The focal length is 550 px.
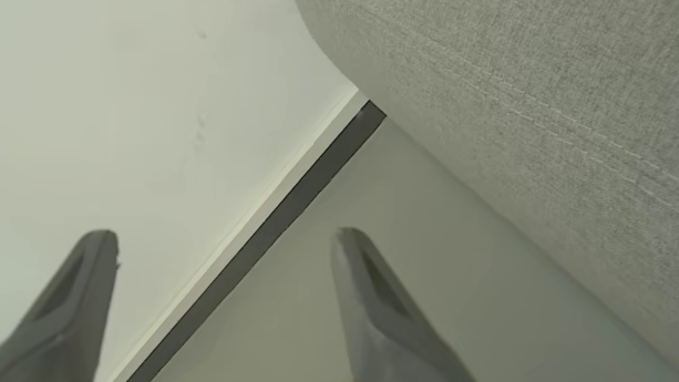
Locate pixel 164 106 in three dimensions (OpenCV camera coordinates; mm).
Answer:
(-208, -102, 622)

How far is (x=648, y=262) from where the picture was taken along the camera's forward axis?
198 mm

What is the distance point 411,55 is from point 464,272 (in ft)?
1.102

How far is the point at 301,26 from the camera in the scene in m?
0.635

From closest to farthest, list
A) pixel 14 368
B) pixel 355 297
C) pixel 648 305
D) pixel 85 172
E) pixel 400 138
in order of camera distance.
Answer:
1. pixel 14 368
2. pixel 355 297
3. pixel 648 305
4. pixel 85 172
5. pixel 400 138

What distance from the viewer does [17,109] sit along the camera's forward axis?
0.557 m

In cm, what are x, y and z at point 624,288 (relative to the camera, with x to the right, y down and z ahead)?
(10.8, 3.8, 22.2)

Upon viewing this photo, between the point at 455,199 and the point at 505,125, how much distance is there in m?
0.387

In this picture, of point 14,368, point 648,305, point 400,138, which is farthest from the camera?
point 400,138

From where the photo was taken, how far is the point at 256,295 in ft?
2.549

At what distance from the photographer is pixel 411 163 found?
0.691 meters

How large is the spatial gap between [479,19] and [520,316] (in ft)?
1.158

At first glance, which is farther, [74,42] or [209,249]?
[209,249]

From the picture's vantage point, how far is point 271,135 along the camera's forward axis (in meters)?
0.694

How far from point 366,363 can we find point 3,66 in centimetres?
59.6

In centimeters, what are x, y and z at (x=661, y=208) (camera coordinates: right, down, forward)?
(10.0, 0.6, 18.4)

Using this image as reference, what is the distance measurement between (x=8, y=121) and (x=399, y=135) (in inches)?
18.69

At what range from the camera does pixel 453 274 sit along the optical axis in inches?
23.13

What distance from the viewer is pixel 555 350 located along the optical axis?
1.610 feet

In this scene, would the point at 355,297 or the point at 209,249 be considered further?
the point at 209,249

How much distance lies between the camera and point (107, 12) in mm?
547

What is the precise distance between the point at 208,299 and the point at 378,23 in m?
0.592

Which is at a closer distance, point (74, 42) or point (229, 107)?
point (74, 42)
